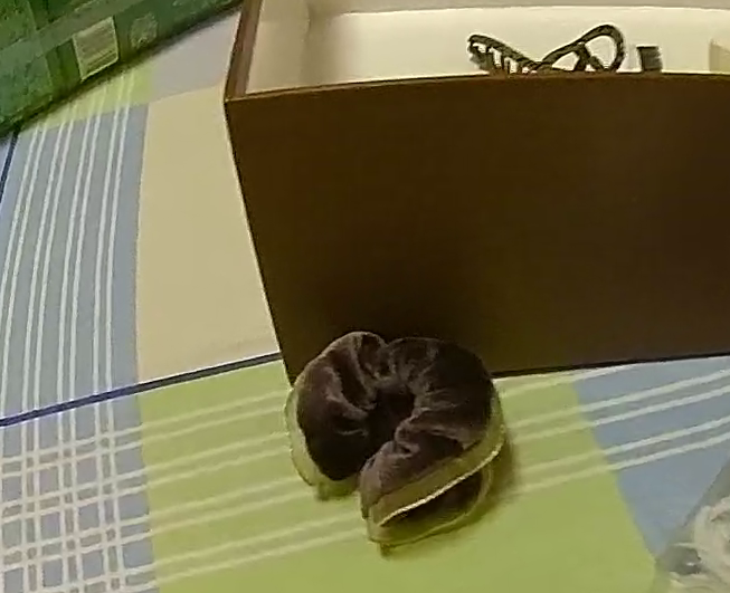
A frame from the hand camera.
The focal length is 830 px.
Q: Say the depth of the purple scrunchie at pixel (x=394, y=432).
A: 219mm from the camera.
Q: Which one's further back, the spot at pixel (x=21, y=182) or the brown box at pixel (x=666, y=214)?
A: The spot at pixel (x=21, y=182) is more distant.
Q: Find the distance between the spot at pixel (x=288, y=183) and the camera.
A: The depth is 195mm.
Q: what is distance between the purple scrunchie at pixel (x=394, y=432) and the brown box at pixel (x=666, y=214)
A: 93mm
Q: Need depth of the spot at pixel (x=556, y=542) from the camera.
A: About 226mm.
Q: Please give distance of the spot at pixel (x=556, y=542) from the spot at pixel (x=593, y=589).
A: ~18mm
Q: How much farther from the viewer is the spot at pixel (x=164, y=268) than the spot at pixel (x=593, y=589)?
A: 94mm more distance.
Q: does the camera sit more than 100mm from the spot at pixel (x=577, y=510)
A: yes
